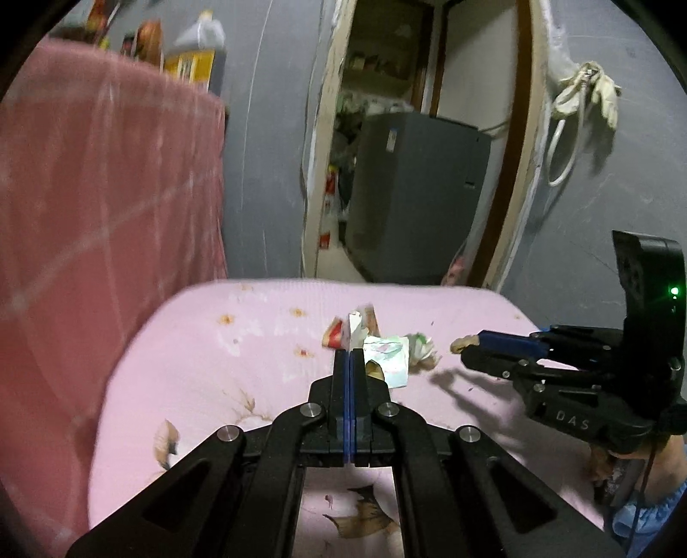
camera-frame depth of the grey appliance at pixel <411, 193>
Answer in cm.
about 103.5 cm

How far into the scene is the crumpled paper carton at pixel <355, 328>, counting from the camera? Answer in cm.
about 14.6 cm

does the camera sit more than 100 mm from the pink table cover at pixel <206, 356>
yes

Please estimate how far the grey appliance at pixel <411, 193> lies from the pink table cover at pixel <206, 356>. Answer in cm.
about 104.5 cm

